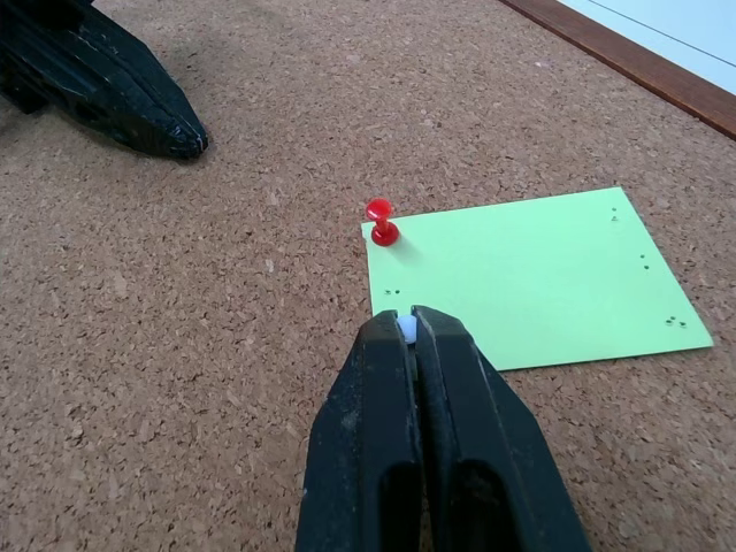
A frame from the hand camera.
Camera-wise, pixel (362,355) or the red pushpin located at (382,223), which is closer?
pixel (362,355)
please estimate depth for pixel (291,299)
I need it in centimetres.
11.7 cm
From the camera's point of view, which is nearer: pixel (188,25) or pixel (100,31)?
pixel (100,31)
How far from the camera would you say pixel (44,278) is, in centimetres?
12.5 cm
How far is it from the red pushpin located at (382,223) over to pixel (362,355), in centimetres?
5.2 cm
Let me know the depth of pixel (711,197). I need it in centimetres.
13.0 cm
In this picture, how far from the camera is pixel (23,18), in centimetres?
13.8 cm
